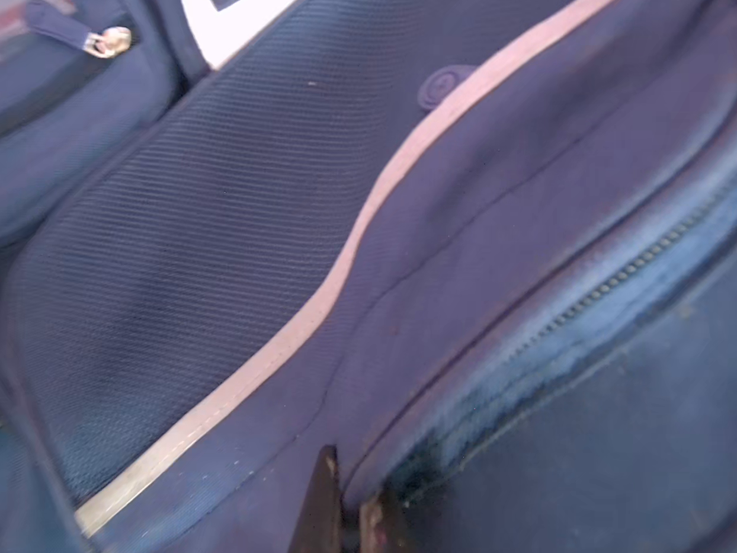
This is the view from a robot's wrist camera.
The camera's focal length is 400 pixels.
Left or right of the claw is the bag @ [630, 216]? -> Confirmed: right.
